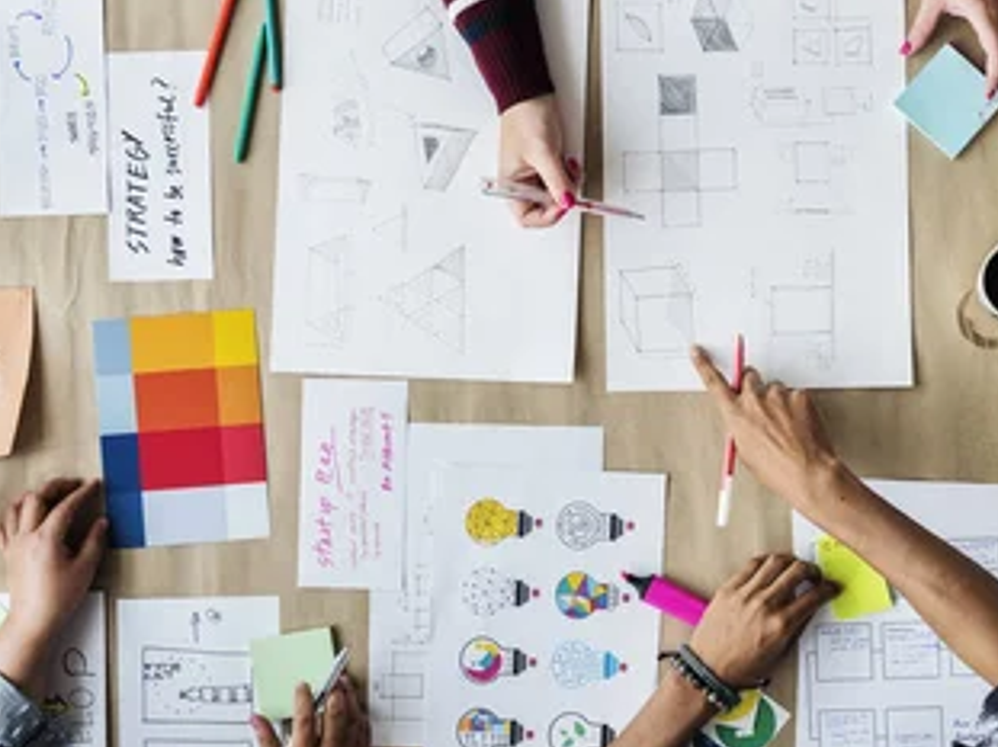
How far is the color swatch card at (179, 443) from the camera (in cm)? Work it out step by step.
Edges: (179, 312), (179, 545)
Real span across the view ≈ 19.7 cm
Span in pixels = 545 - 312 = 233 px
Focal length ≈ 1430 px
Depth = focal length × real span / span in pixels = 1430 × 19.7 / 233 = 120.9 cm
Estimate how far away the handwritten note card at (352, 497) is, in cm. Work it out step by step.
Edges: (352, 378), (346, 589)
Real span across the view ≈ 17.8 cm
Span in pixels = √((352 - 346)² + (589 - 378)²) = 211 px
Depth = focal length × real span / span in pixels = 1430 × 17.8 / 211 = 120.6 cm
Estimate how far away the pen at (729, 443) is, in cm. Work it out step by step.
Edges: (742, 335), (722, 527)
Real span across the view ≈ 16.0 cm
Span in pixels = √((742 - 722)² + (527 - 335)²) = 193 px
Depth = focal length × real span / span in pixels = 1430 × 16.0 / 193 = 118.5 cm
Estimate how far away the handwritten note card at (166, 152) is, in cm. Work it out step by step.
Edges: (160, 50), (160, 281)
Real span across the view ≈ 19.8 cm
Span in pixels = 281 - 50 = 231 px
Depth = focal length × real span / span in pixels = 1430 × 19.8 / 231 = 122.6 cm
